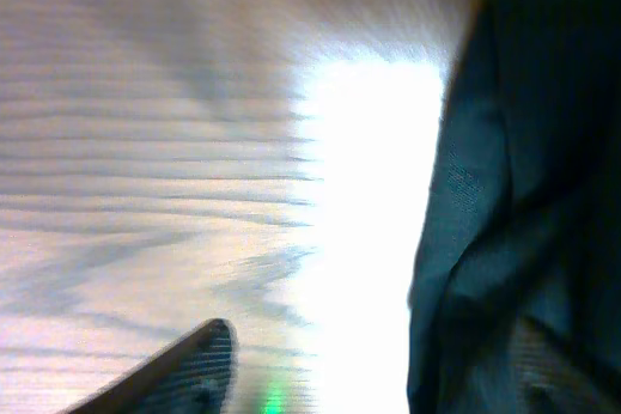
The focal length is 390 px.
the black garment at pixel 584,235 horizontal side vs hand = right
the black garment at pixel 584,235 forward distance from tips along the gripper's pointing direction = 2.9 cm
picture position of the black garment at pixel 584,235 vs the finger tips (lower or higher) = higher
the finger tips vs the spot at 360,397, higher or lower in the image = higher
